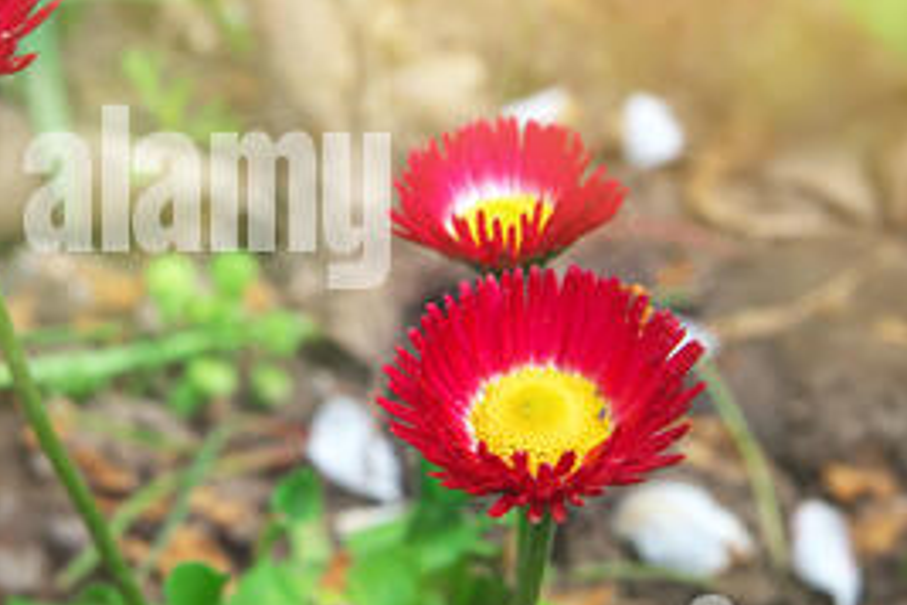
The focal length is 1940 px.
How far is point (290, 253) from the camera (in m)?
0.36
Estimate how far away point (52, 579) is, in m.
0.32
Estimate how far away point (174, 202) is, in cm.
37.3
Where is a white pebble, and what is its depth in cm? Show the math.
Location: (681, 528)
Opposite edges: (616, 508), (752, 552)
Size in the image = √((752 - 616)² + (552 - 508)²) = 143 px
Actual size ≈ 2.2 cm
Depth = focal length × actual size / size in the image = 1940 × 2.2 / 143 = 29.8 cm
